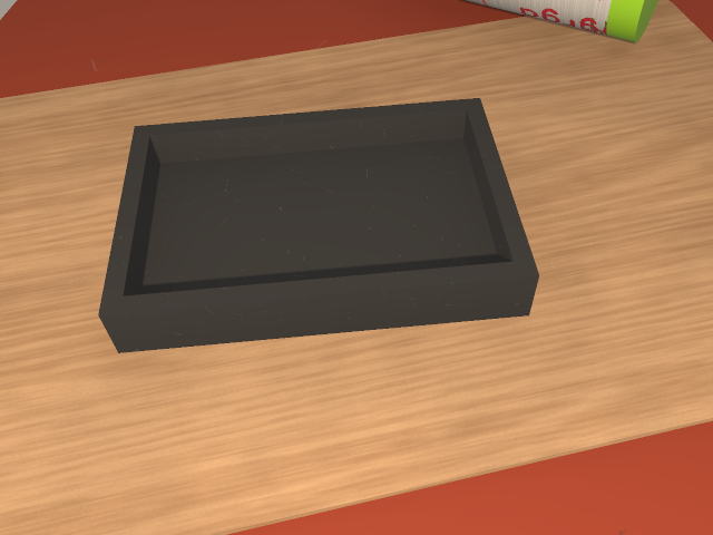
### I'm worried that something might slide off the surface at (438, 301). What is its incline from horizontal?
around 90°

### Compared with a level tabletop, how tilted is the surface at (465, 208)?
around 0°

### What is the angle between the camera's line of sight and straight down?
around 40°

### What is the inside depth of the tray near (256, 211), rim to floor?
around 1.6 cm

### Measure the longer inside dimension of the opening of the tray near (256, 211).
around 14.0 cm

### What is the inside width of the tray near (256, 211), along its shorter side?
around 9.0 cm

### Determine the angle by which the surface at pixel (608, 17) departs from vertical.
around 19°

